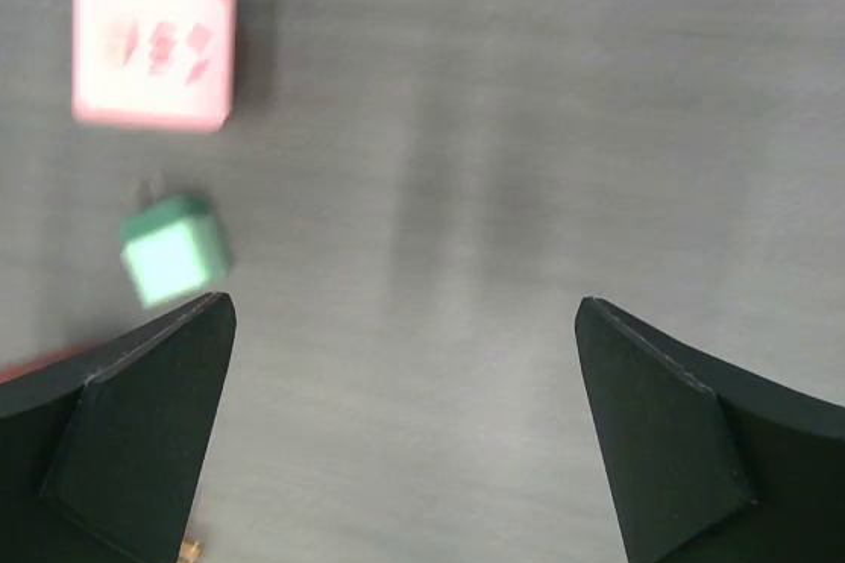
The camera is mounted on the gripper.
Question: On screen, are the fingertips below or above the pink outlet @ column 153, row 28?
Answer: below

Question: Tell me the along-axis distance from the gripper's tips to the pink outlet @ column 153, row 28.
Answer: 138 millimetres

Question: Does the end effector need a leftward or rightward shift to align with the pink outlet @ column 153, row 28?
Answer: left

